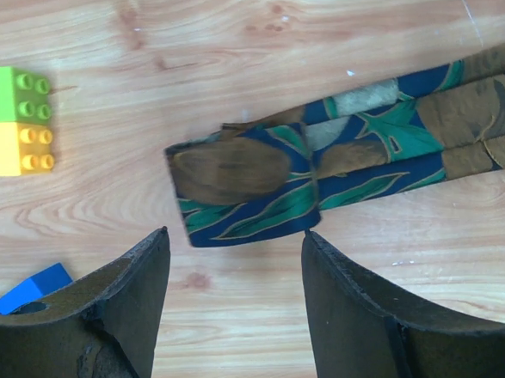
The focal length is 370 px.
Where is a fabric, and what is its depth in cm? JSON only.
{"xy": [482, 114], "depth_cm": 20.1}
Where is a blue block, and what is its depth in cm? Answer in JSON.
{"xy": [51, 279], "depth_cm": 23.9}
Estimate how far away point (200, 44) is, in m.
0.23
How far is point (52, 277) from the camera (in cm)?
24.3
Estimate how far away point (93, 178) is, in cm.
24.7
